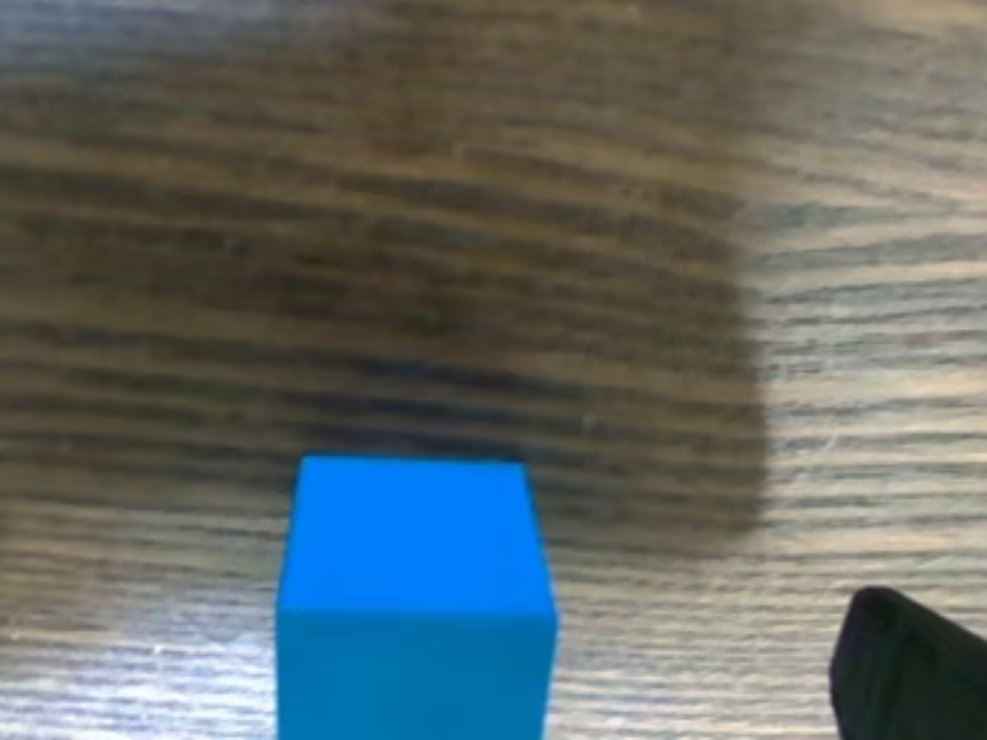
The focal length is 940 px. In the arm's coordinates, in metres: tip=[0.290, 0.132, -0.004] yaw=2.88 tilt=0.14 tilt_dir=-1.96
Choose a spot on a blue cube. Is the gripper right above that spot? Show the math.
Blue cube: pixel (414, 641)
Where the gripper would land: (397, 636)
Error right in the image ≈ 0.002 m
Error up in the image ≈ 0.010 m
Image right, in the arm's axes = (cos(yaw), sin(yaw)) = (cos(2.88), sin(2.88)) = (-0.966, 0.259)
Image up, in the arm's axes = (-sin(yaw), cos(yaw)) = (-0.259, -0.966)
Move = error right * image right + error up * image up = 0.002 * (-0.966, 0.259) + 0.010 * (-0.259, -0.966) = (-0.005, -0.009) m
New position = tip + move = (0.290, 0.132) + (-0.005, -0.009) = (0.285, 0.123) m
Distance to move = sqrt((-0.005)^2 + (-0.009)^2) = 0.010 m
Lined up (within 0.02 m)? 0.010 < 0.02, so yes
